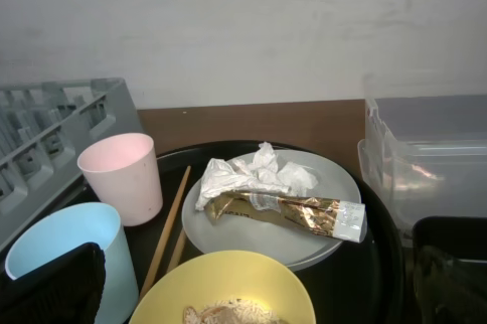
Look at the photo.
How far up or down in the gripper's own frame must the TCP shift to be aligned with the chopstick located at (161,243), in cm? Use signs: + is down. 15.8
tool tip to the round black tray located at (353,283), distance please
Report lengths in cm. 21.0
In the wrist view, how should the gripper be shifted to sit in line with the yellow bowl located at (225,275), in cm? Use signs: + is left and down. (2.6, 12.9)
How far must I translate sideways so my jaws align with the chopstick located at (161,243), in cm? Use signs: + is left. 9.8
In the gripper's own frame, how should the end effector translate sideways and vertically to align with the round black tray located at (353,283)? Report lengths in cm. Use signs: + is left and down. (-7.9, 14.8)
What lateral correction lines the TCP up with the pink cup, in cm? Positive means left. 13.7
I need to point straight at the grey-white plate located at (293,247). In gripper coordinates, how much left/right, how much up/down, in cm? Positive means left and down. (-3.3, 14.9)
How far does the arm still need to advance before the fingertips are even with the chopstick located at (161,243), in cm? 18.5
